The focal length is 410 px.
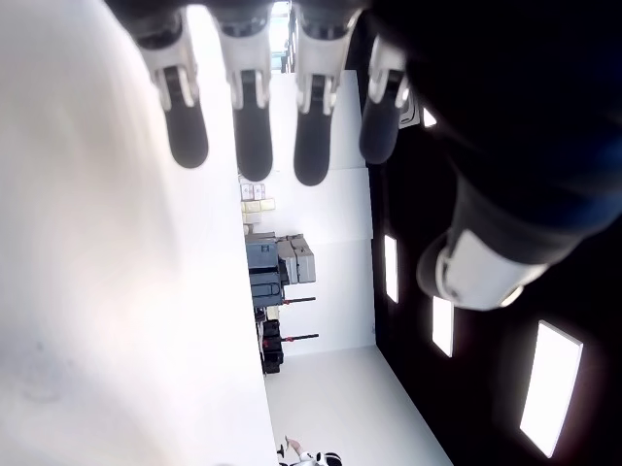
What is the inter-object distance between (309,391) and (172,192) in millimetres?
3733

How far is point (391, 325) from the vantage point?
4009 mm

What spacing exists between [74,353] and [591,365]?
248.1cm

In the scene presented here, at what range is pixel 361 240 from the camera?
416.7 centimetres

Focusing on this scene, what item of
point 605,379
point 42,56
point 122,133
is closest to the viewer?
point 42,56

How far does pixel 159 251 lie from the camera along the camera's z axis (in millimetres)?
127

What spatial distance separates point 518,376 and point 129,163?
9.799 feet

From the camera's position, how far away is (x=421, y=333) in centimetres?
356.6

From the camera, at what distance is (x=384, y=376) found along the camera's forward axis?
3.84 m

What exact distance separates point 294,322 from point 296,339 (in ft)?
0.57

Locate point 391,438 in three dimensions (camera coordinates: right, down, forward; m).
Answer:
(0.704, 1.703, 3.138)

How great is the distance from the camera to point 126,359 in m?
0.09

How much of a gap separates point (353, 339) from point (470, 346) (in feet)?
5.00

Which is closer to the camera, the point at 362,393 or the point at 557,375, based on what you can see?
the point at 557,375

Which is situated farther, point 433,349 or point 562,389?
point 433,349

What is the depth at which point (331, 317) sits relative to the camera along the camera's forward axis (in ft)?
13.77

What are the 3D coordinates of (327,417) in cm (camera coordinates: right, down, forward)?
(15.4, 155.9, 333.4)

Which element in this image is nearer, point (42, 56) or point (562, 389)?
point (42, 56)

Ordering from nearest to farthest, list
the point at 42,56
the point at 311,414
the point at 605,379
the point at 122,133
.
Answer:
the point at 42,56 < the point at 122,133 < the point at 605,379 < the point at 311,414

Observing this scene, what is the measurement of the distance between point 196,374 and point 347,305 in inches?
161.77

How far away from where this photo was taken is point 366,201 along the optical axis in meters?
4.15

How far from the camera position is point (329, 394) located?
3590 millimetres

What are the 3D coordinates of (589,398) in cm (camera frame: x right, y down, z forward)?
(163.4, 92.1, 174.0)
